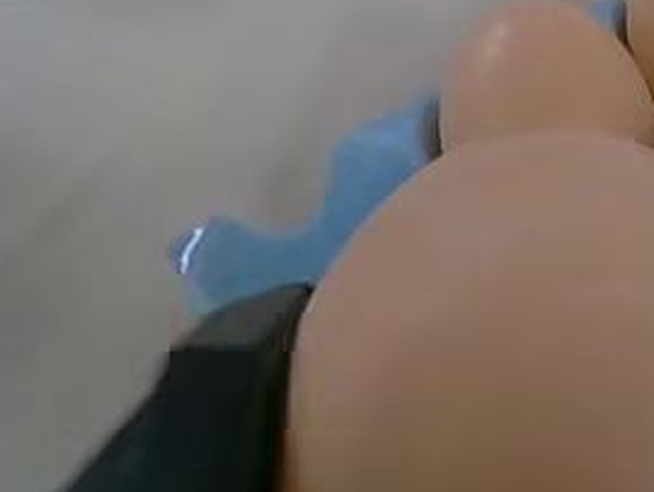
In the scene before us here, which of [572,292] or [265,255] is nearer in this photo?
[572,292]

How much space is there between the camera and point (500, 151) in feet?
0.288

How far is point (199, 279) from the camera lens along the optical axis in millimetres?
163

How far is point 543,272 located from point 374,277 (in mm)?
14

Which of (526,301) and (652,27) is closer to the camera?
(526,301)

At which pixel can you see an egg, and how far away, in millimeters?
[529, 427], 67 millimeters

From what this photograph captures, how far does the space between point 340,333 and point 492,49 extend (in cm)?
11.2

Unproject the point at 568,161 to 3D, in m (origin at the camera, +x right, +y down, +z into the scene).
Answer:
(0.022, -0.008, 0.084)

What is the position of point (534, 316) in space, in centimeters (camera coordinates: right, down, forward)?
(1.6, 0.5, 7.0)

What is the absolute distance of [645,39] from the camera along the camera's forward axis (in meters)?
0.187

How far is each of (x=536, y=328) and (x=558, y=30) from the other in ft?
0.392

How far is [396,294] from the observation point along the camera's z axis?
0.076 m

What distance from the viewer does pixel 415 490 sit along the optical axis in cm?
6.8

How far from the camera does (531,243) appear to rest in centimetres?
7.5

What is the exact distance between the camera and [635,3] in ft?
0.625

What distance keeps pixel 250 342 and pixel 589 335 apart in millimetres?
27

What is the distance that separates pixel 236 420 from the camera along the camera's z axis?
70 millimetres
